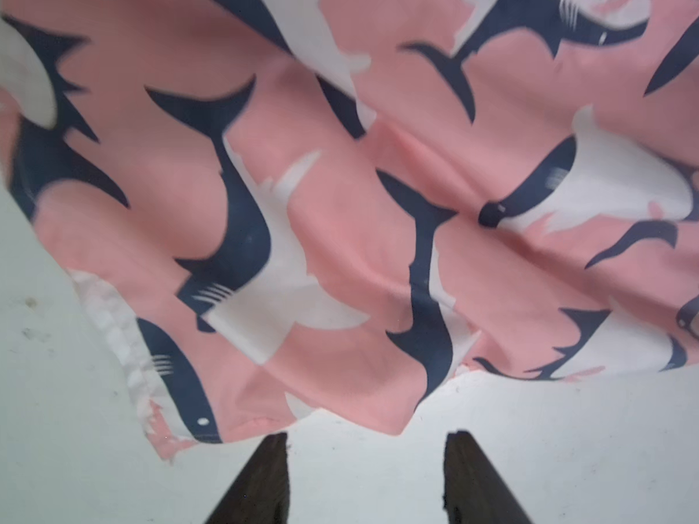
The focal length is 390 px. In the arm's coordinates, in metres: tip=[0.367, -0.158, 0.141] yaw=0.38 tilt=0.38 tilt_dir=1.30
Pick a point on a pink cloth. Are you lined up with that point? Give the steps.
Pink cloth: pixel (391, 137)
Going straight down, the gripper lands at: (323, 298)
Gap right in the image ≈ 0.038 m
Gap up in the image ≈ 0.075 m
Image right, in the arm's axes = (cos(yaw), sin(yaw)) = (cos(0.38), sin(0.38)) = (0.929, 0.371)
Image up, in the arm's axes = (-sin(yaw), cos(yaw)) = (-0.371, 0.929)
Move = gap right × image right + gap up × image up = 0.038 × (0.929, 0.371) + 0.075 × (-0.371, 0.929) = (0.007, 0.084) m
New position = tip + move = (0.367, -0.158) + (0.007, 0.084) = (0.374, -0.074) m
Distance to move = √(0.007² + 0.084²) = 0.084 m
Lined up (within 0.02 m)? 0.084 ≥ 0.02, so no
